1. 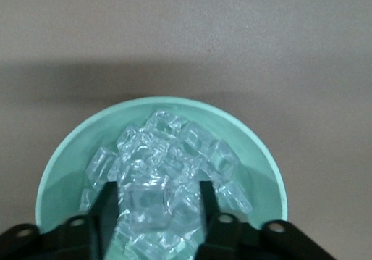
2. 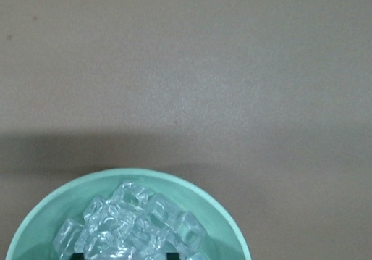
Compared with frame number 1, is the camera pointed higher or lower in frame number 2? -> Higher.
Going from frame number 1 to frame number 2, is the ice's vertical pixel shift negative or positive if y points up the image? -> Negative.
